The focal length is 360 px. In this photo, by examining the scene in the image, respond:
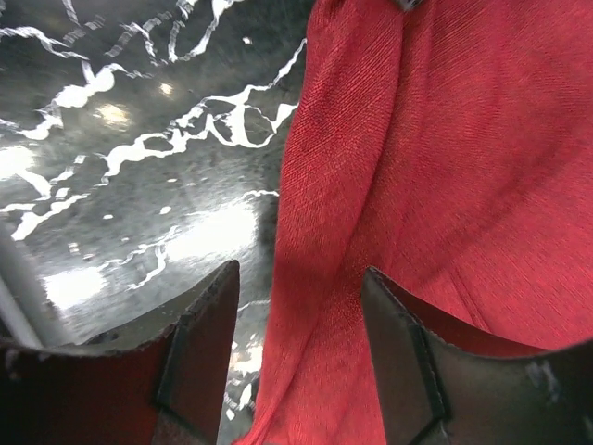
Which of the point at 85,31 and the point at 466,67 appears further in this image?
the point at 85,31

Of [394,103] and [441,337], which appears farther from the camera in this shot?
[394,103]

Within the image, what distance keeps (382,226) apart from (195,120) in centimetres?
9.6

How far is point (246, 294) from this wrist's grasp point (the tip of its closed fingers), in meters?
0.05

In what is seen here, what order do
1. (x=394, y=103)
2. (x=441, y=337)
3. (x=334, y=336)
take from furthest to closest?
1. (x=334, y=336)
2. (x=394, y=103)
3. (x=441, y=337)

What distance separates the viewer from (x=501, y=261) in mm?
155

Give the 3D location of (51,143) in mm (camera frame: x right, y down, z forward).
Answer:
(-118, -40, 170)

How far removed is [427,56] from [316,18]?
0.04m

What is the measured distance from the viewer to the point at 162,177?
17.1 centimetres

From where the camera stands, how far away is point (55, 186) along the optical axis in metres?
0.18

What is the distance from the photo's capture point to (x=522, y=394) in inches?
1.78

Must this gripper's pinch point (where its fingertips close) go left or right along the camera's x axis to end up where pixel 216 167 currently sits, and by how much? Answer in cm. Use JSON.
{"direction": "left", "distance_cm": 3.7}

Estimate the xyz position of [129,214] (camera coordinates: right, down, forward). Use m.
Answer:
(-0.084, -0.006, 0.177)

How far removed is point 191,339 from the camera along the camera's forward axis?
0.290 feet

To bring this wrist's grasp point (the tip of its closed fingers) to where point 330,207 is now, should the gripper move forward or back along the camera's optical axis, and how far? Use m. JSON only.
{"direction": "back", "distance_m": 0.020}

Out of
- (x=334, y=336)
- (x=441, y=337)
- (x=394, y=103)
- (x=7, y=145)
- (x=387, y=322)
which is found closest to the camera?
(x=441, y=337)

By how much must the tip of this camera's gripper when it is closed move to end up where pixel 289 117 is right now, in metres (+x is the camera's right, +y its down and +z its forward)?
(-0.003, -0.068, 0.011)

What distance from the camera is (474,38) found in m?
0.13

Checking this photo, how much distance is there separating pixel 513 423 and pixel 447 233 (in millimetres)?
107

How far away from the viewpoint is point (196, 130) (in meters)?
0.17

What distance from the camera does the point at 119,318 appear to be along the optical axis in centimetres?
19.3

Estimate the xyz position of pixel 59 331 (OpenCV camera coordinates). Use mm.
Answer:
(-133, 58, 198)

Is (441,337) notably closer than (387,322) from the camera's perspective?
Yes

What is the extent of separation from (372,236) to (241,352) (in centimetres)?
10.3

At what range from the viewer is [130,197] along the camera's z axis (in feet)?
0.57

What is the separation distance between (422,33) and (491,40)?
1.03 inches
